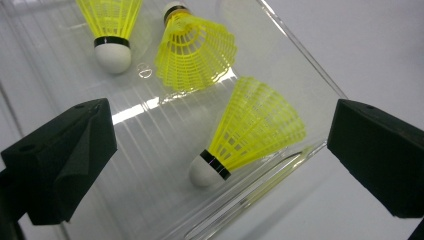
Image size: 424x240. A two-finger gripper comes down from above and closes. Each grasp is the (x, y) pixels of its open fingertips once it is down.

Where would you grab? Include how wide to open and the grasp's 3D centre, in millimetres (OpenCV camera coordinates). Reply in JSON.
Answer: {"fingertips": [[199, 125], [313, 139]], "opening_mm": 87, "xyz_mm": [34, 9, 155]}

